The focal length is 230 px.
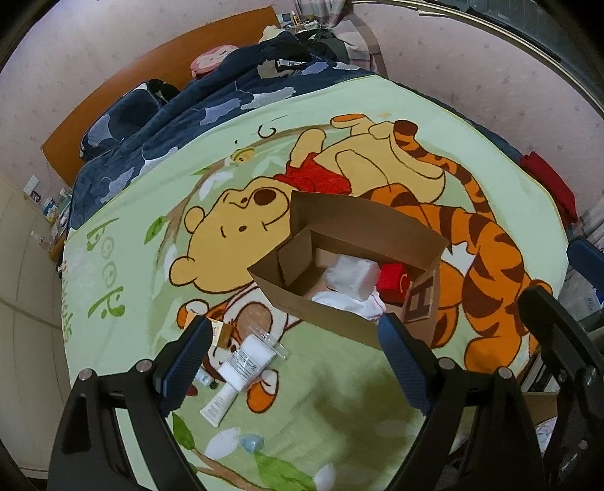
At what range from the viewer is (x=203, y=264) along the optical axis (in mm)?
488

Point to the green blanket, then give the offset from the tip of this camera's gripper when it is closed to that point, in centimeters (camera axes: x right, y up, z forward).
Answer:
[340, 416], offset (7.3, -23.4, 17.9)

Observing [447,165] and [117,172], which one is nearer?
[447,165]

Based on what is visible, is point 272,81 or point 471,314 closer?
point 471,314

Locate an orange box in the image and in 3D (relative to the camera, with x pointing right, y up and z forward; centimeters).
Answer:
(221,332), at (-13.1, -14.1, 37.7)

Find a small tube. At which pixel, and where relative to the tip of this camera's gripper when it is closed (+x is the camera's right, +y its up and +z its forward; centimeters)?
(206,378), offset (-16.8, -20.0, 23.6)

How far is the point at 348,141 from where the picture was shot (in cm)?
59.7

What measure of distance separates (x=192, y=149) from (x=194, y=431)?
828mm

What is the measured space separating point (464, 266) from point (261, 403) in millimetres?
470

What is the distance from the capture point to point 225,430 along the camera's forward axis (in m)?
0.324

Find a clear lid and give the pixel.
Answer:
(272,342)

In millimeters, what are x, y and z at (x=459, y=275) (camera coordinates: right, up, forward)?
(326, -46, 379)

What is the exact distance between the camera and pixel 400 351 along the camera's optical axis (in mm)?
85

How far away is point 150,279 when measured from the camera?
49.9 centimetres

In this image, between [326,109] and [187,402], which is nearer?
[187,402]

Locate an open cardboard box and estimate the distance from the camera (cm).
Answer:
[302, 302], 26.6 cm

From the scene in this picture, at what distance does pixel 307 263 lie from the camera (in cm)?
39.2

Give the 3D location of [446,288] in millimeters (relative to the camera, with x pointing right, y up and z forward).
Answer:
(287, -69, 374)

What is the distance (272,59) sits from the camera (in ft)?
3.245

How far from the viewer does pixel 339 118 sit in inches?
26.07

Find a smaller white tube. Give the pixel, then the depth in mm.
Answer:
(221, 402), 336 mm

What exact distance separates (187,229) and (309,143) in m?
0.409

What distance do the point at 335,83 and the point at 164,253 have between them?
94.3 centimetres
